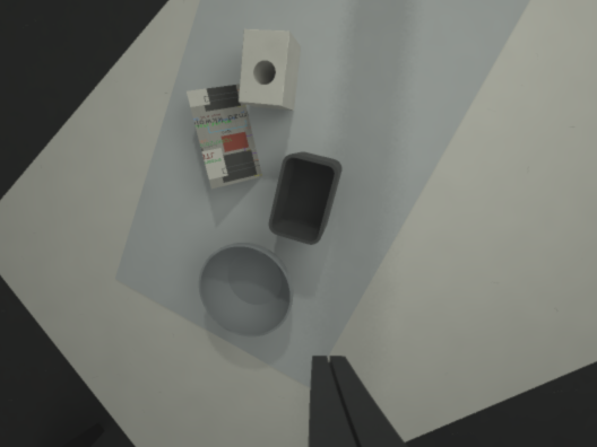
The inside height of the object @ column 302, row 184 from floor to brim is 0.052 metres.
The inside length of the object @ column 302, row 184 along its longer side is 0.080 metres.
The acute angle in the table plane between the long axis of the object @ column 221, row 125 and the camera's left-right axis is 78°.
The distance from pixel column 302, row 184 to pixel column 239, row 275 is 0.144 metres.
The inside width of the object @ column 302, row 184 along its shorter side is 0.050 metres.
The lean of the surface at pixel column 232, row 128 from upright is 53°.
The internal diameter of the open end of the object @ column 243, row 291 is 0.110 metres.
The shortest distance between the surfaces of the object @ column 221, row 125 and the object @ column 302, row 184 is 0.032 metres.
